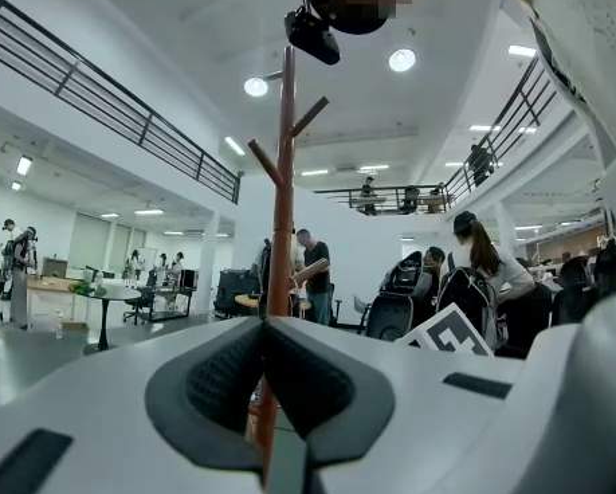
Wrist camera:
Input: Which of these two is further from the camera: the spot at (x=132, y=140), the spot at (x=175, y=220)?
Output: the spot at (x=175, y=220)
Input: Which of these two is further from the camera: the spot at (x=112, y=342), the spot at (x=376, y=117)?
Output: the spot at (x=376, y=117)
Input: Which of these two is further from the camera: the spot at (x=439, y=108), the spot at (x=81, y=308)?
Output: the spot at (x=439, y=108)
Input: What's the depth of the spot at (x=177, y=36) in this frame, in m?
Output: 2.28 m
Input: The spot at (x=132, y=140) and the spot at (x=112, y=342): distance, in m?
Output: 3.20 m
